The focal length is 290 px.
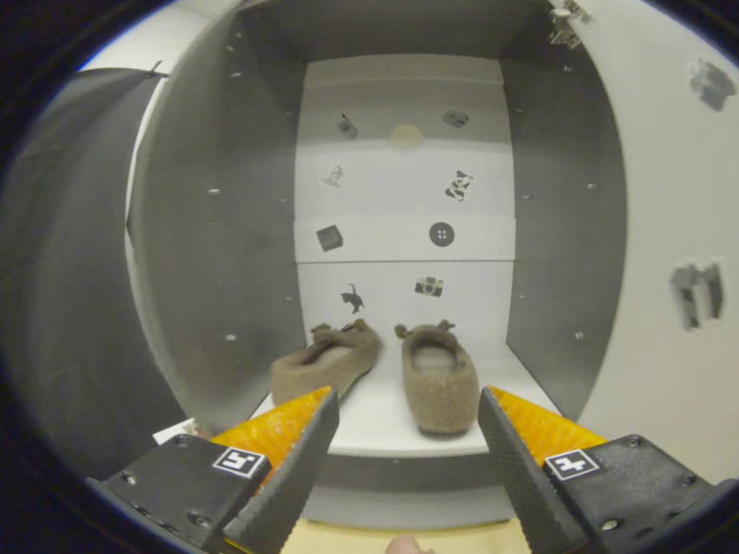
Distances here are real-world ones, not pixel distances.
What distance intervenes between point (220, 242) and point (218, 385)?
0.525ft

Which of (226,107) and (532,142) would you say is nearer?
(226,107)

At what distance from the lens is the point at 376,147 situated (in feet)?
1.383

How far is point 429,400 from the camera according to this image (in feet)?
0.752

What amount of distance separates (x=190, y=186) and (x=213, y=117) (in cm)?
8.9

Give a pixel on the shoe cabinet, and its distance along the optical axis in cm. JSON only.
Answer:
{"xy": [223, 225], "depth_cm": 26.6}

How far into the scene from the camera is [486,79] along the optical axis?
371 millimetres

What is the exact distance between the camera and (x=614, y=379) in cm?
15.4

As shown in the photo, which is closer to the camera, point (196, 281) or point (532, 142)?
point (196, 281)

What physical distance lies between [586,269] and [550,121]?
0.209 m

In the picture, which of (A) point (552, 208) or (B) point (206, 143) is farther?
(A) point (552, 208)

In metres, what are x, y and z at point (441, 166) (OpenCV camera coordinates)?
(0.108, -0.201, 0.415)

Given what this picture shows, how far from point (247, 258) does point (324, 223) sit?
0.165m

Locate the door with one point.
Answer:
[710, 225]

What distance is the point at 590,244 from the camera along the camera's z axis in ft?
0.670

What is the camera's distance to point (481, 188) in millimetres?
413

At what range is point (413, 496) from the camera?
308 millimetres

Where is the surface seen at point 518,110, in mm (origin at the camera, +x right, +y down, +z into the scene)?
(217, -303, 334)

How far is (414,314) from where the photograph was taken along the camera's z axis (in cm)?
45.9
